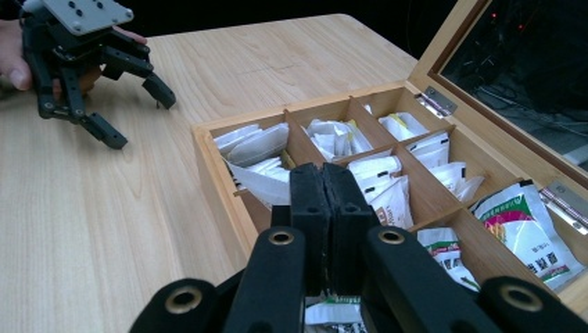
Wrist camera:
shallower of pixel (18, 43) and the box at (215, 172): the box at (215, 172)
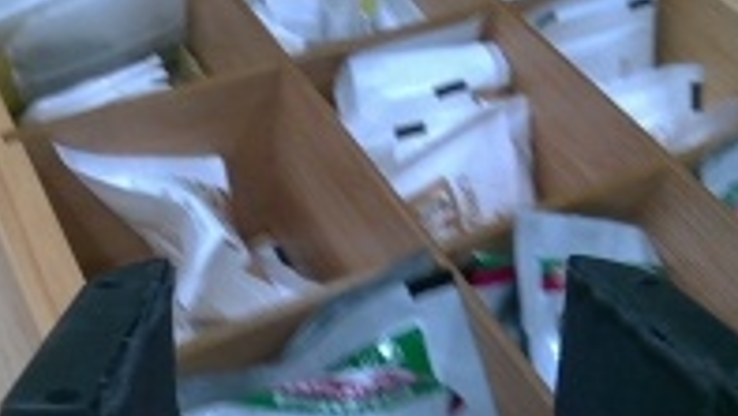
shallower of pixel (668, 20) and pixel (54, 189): pixel (54, 189)
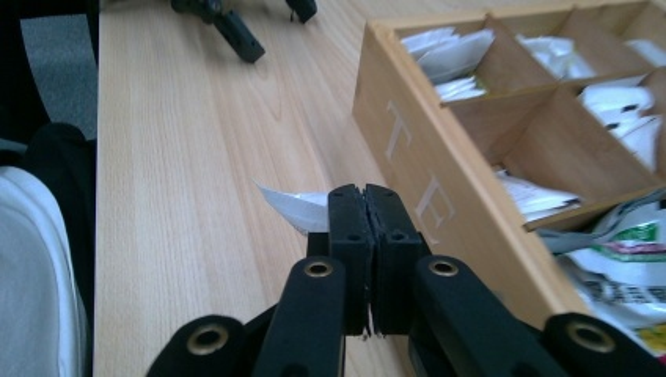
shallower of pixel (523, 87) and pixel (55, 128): pixel (523, 87)
